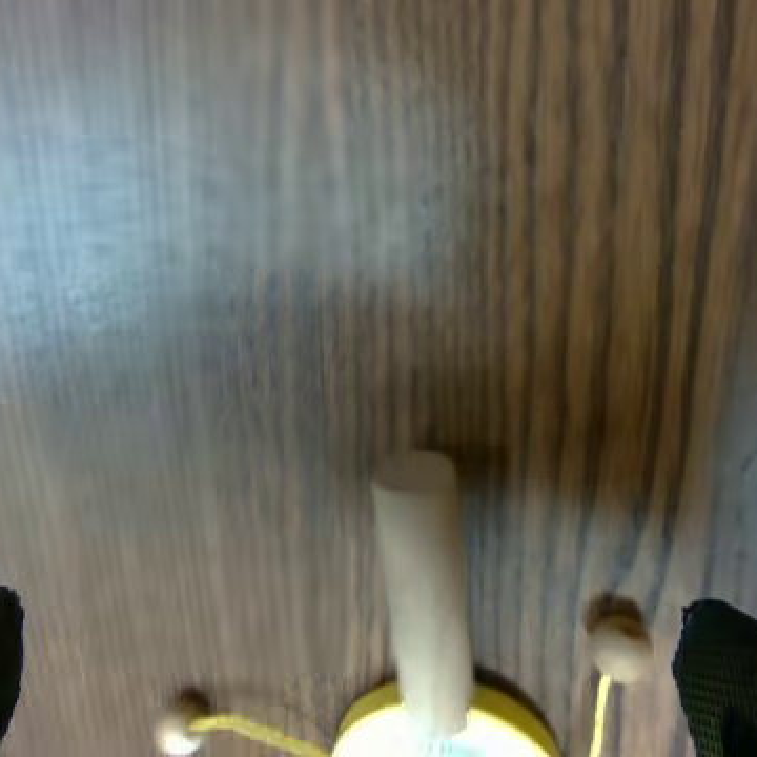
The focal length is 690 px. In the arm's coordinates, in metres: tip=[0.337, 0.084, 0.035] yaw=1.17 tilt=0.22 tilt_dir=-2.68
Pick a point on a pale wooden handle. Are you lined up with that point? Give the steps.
Pale wooden handle: at (419, 518)
Where the gripper would land: (376, 524)
Gap right in the picture ≈ 0.008 m
Gap up in the picture ≈ 0.002 m
Picture right, in the arm's axes = (cos(yaw), sin(yaw)) = (cos(1.17), sin(1.17)) = (0.390, 0.921)
Picture up, in the arm's axes = (-sin(yaw), cos(yaw)) = (-0.921, 0.390)
Move = gap right · picture right + gap up · picture up = 0.008 · (0.390, 0.921) + 0.002 · (-0.921, 0.390) = (0.001, 0.008) m
Target = tip + move = (0.337, 0.084) + (0.001, 0.008) = (0.338, 0.092) m
Length of the move = √(0.001² + 0.008²) = 0.008 m
Lined up (within 0.02 m)? 0.008 < 0.02, so yes
